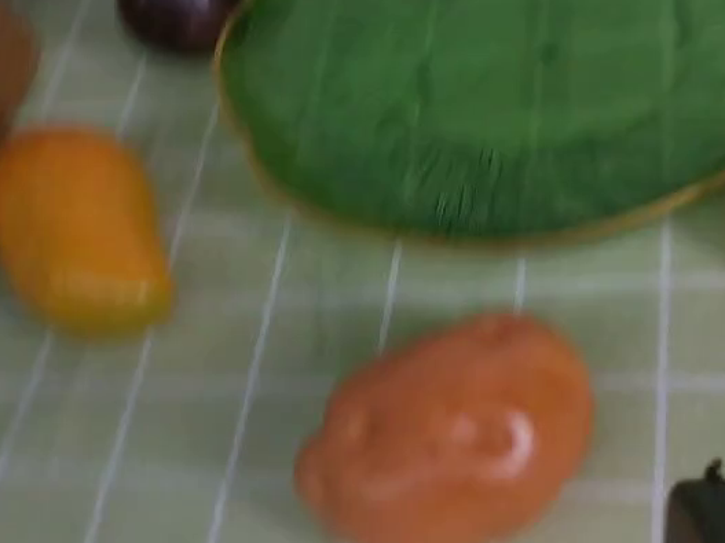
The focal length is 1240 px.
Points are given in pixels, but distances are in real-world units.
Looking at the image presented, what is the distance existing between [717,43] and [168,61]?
0.727 feet

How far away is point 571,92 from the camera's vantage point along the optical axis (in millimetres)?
450

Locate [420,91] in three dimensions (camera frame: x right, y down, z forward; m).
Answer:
(0.022, -0.068, 0.470)

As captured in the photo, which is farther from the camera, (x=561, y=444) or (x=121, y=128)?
(x=121, y=128)

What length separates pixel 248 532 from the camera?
40.0 centimetres

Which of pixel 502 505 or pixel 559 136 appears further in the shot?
pixel 559 136

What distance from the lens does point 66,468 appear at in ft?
1.418

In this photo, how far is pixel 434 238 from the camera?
0.427 metres

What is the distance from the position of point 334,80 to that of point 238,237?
7.1 cm

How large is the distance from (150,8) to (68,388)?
0.160 meters

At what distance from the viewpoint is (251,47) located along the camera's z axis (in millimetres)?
479

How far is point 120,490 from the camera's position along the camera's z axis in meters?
0.421

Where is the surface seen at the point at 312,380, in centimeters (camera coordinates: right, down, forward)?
(-1.7, 3.7, 42.1)

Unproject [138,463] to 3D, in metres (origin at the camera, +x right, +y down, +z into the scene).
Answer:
(-0.077, 0.066, 0.425)

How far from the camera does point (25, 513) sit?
427 mm

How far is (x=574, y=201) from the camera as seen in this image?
16.59 inches

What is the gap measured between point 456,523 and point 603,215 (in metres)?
0.123

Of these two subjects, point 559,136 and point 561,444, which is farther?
point 559,136

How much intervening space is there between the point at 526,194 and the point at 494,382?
103mm

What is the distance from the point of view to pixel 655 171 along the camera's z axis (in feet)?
1.364

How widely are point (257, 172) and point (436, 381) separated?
0.430 ft
